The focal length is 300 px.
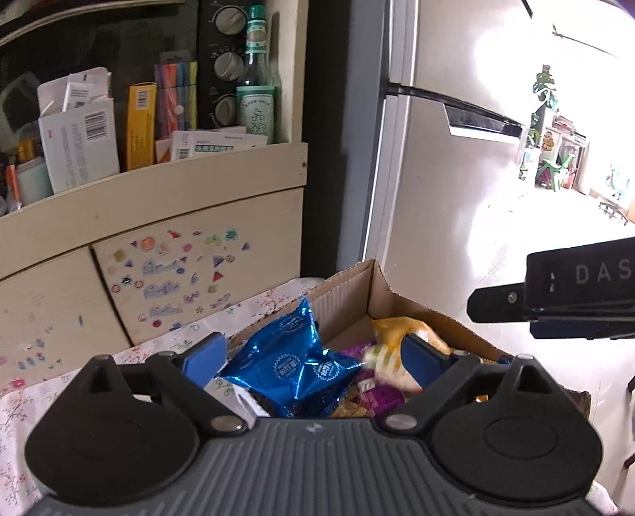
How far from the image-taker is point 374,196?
0.392 metres

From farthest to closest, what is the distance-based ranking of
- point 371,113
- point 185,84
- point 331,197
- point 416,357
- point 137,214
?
point 331,197
point 371,113
point 185,84
point 137,214
point 416,357

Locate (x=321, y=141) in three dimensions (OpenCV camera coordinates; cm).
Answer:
(1.2, -19.3, 43.0)

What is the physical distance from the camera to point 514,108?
18.49 inches

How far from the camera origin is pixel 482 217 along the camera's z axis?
0.565 meters

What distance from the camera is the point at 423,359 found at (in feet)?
0.368

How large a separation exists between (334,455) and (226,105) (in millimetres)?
393

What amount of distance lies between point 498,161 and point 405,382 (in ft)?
1.769

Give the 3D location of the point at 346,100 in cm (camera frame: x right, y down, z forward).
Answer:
(4.6, -23.2, 36.8)

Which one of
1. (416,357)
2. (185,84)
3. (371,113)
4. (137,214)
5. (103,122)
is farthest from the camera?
(371,113)

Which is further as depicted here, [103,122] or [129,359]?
[129,359]

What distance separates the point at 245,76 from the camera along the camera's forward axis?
30.7 centimetres

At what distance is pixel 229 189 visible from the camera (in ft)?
1.024

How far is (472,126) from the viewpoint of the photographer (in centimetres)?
37.9

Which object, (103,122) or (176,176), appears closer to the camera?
(103,122)

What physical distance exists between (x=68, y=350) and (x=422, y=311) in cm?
41.6

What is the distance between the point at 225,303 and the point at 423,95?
0.363 meters

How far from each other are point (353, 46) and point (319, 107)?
4.48 inches

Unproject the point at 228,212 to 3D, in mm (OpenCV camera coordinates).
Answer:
(-97, -61, 325)

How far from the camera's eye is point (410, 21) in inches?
8.96

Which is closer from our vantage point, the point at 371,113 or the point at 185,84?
the point at 185,84

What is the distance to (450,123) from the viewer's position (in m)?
0.338

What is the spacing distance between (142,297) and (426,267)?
1.410 feet
